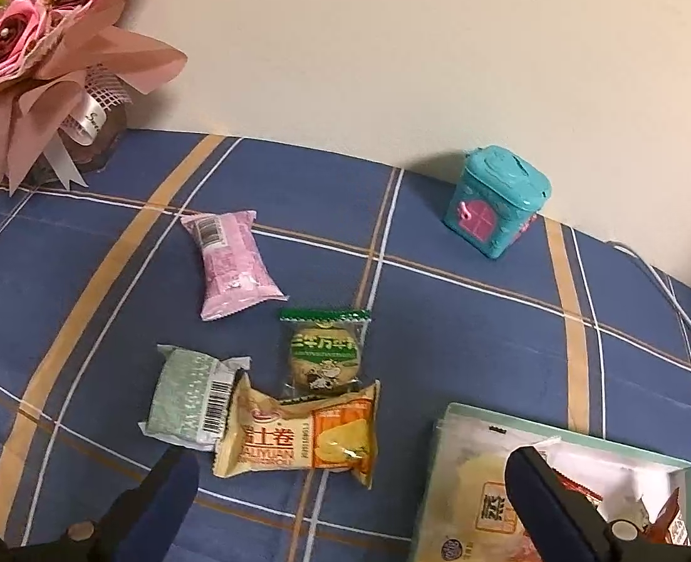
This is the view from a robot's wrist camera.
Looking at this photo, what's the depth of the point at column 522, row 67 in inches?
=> 12.9 in
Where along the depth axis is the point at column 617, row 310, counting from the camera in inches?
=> 14.5 in
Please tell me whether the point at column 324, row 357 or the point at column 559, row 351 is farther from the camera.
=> the point at column 559, row 351
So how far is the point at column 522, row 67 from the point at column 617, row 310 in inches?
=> 11.4 in
